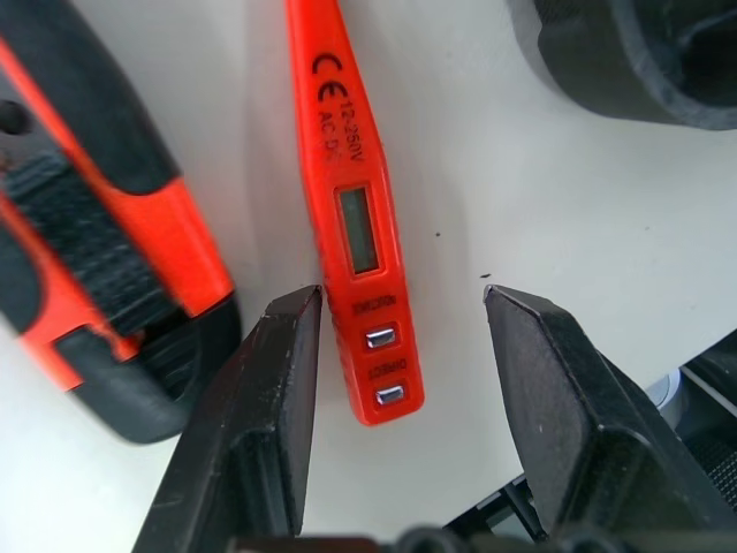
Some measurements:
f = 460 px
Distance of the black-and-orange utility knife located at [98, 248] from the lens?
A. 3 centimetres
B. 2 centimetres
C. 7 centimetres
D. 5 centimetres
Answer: C
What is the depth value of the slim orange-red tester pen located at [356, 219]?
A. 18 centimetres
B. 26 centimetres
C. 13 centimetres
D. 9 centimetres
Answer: D
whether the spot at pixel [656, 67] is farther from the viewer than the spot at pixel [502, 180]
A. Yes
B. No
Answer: B
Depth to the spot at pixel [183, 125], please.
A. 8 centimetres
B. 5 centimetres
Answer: A
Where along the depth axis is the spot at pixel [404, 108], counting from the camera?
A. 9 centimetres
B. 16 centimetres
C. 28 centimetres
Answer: A
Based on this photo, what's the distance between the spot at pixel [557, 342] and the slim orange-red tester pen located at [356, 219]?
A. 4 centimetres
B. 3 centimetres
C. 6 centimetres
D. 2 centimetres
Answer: A
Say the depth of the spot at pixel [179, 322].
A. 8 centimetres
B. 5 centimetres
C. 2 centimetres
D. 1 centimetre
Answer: A
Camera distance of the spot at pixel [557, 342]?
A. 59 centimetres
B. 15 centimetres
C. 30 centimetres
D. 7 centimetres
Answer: D
